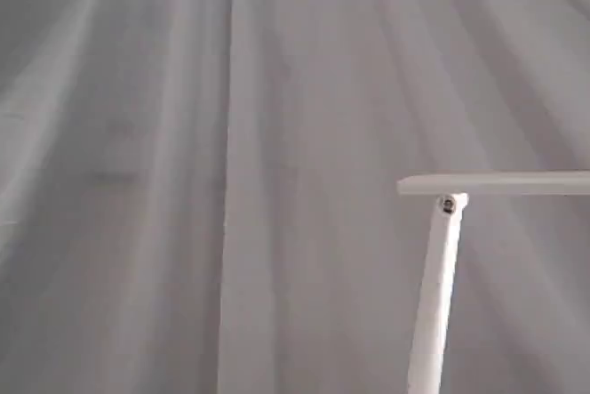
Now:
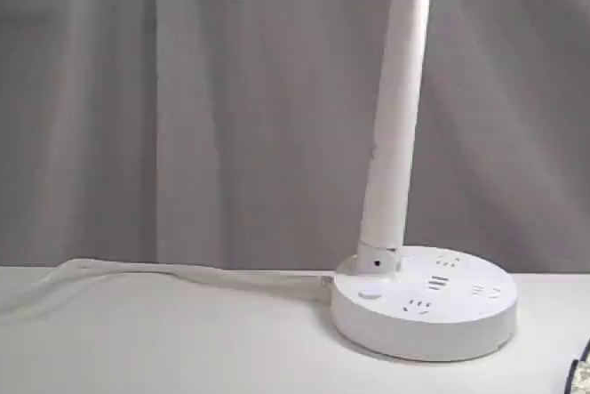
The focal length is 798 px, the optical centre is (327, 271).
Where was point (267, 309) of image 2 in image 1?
out of view
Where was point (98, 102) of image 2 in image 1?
[171, 253]
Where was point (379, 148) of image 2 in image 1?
[412, 390]
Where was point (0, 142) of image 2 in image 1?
[85, 284]
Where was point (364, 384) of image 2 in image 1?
out of view
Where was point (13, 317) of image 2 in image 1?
out of view
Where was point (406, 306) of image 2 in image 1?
out of view
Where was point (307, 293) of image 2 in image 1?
out of view
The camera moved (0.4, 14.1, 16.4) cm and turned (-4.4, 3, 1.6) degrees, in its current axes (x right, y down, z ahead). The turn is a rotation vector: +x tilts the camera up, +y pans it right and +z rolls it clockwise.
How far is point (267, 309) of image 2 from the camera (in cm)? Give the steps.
In image 1: out of view, so can't triangulate
Depth ≈ 63.7 cm
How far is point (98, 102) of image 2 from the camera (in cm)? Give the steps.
In image 1: (171, 253)
Lens distortion: small
Corrected for the turn = (171, 253) rotated by (4.4, -3, -1.6) degrees = (125, 196)
Parallax in y = 196 − 102 = 94 px
Pixels from centre = 196 − 271 = -75 px
Depth = (focal length × move down − pixels from centre × move ahead) ÷ parallax = (798 × 14.1 − (-75) × 16.4) ÷ 94 = (11251.8 − (-1230)) ÷ 94 = 12481.8 ÷ 94 = 132.8 cm
